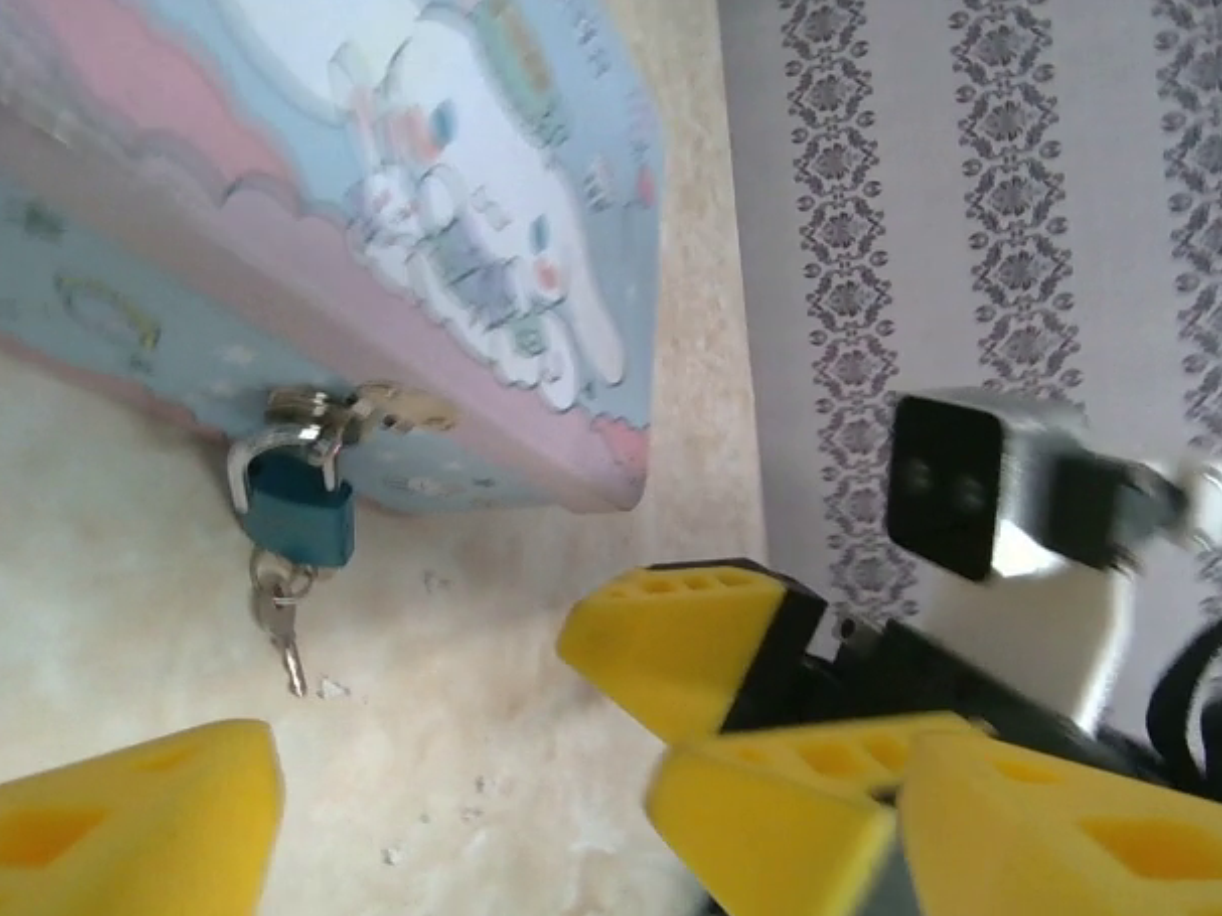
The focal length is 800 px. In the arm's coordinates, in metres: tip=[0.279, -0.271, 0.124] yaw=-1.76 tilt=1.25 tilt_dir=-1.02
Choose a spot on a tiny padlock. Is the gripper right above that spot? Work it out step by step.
Tiny padlock: pixel (296, 506)
Going straight down, the gripper lands at: (21, 730)
Error right in the image ≈ 0.033 m
Error up in the image ≈ 0.045 m
Image right, in the arm's axes = (cos(yaw), sin(yaw)) = (cos(-1.76), sin(-1.76)) = (-0.188, -0.982)
Image up, in the arm's axes = (-sin(yaw), cos(yaw)) = (0.982, -0.188)
Move = error right × image right + error up × image up = 0.033 × (-0.188, -0.982) + 0.045 × (0.982, -0.188) = (0.038, -0.041) m
New position = tip + move = (0.279, -0.271) + (0.038, -0.041) = (0.317, -0.312) m
Length of the move = √(0.038² + (-0.041)²) = 0.056 m
Lined up (within 0.02 m)? 0.056 ≥ 0.02, so no
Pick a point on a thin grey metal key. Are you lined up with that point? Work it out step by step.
Thin grey metal key: pixel (278, 611)
Going straight down, the gripper lands at: (21, 730)
Error right in the image ≈ 0.054 m
Error up in the image ≈ 0.025 m
Image right, in the arm's axes = (cos(yaw), sin(yaw)) = (cos(-1.76), sin(-1.76)) = (-0.188, -0.982)
Image up, in the arm's axes = (-sin(yaw), cos(yaw)) = (0.982, -0.188)
Move = error right × image right + error up × image up = 0.054 × (-0.188, -0.982) + 0.025 × (0.982, -0.188) = (0.014, -0.058) m
New position = tip + move = (0.279, -0.271) + (0.014, -0.058) = (0.293, -0.329) m
Length of the move = √(0.014² + (-0.058)²) = 0.060 m
Lined up (within 0.02 m)? 0.060 ≥ 0.02, so no
